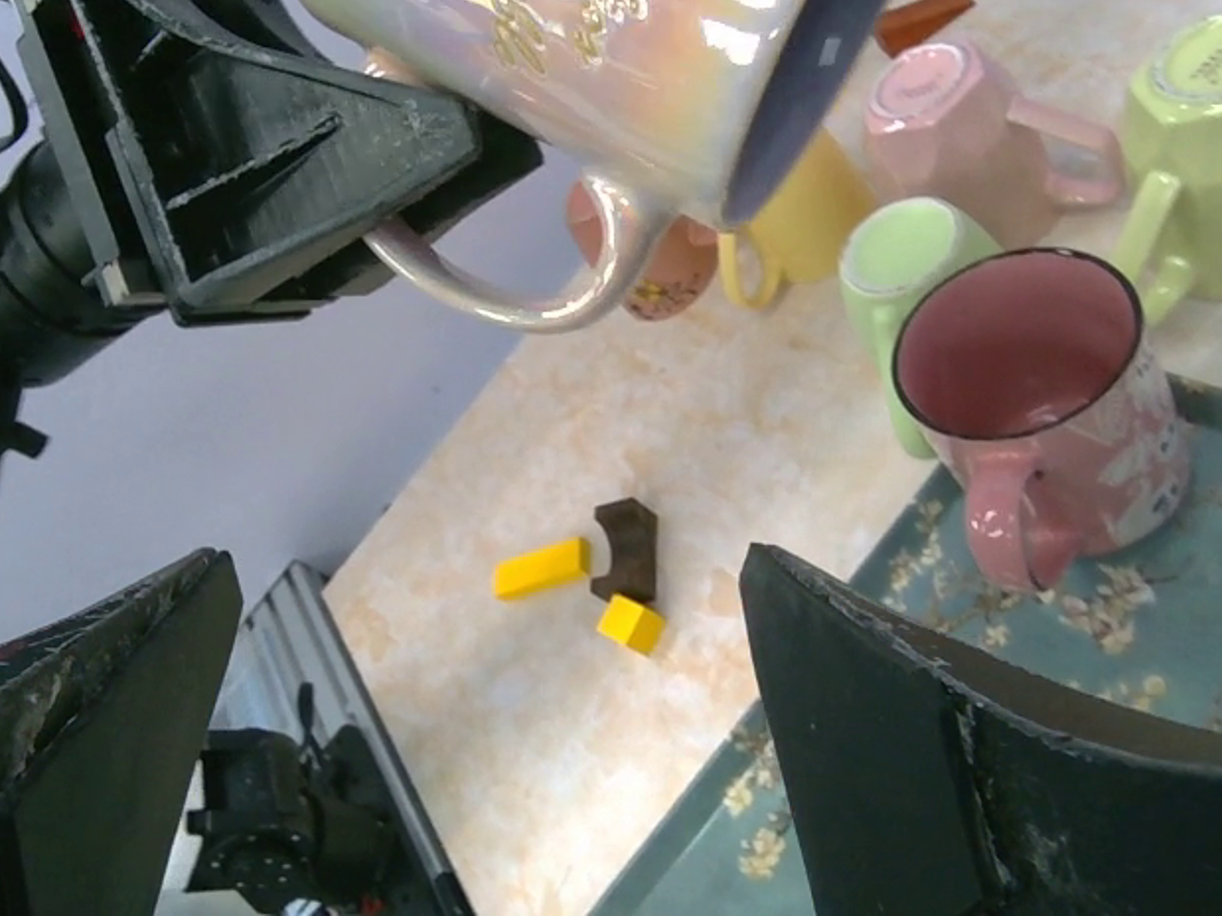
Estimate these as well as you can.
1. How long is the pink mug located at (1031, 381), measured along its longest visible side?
0.135 m.
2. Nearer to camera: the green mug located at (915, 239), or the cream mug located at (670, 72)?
The cream mug.
